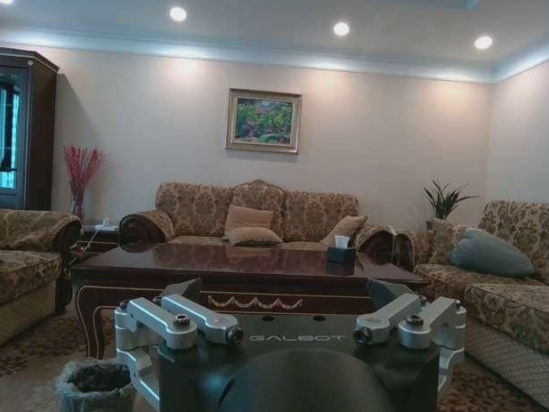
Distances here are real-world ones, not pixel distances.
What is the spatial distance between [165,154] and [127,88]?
2.615ft

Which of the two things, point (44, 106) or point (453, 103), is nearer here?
point (44, 106)

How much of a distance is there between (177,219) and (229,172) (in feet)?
2.54

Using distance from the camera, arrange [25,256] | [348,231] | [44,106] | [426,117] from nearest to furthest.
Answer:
[25,256]
[348,231]
[44,106]
[426,117]

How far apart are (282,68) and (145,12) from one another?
1.46 metres

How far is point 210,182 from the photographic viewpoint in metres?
3.75

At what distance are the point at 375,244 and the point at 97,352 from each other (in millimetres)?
2184

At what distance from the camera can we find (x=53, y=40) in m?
3.57

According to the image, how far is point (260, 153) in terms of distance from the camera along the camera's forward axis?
379.3cm

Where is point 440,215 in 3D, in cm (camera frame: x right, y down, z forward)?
(177.7, 10.4, 374.5)

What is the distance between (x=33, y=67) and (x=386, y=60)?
11.752 feet

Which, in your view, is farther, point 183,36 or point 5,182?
point 183,36

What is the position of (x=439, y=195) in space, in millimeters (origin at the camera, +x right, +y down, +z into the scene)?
(1749, -114, 3725)

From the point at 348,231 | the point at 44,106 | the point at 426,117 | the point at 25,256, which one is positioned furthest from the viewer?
the point at 426,117

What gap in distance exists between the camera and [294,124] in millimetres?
3802

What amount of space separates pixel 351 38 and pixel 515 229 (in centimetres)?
237.6

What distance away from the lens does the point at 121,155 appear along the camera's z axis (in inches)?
143.95

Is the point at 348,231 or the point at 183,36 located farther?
the point at 183,36

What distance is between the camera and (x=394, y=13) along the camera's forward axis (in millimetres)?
3084

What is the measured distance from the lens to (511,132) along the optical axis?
3.74 m

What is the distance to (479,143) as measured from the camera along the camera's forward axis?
4021 millimetres

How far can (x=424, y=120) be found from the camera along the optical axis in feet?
12.97

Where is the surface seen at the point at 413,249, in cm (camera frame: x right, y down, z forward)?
(103.9, 32.7, 262.7)
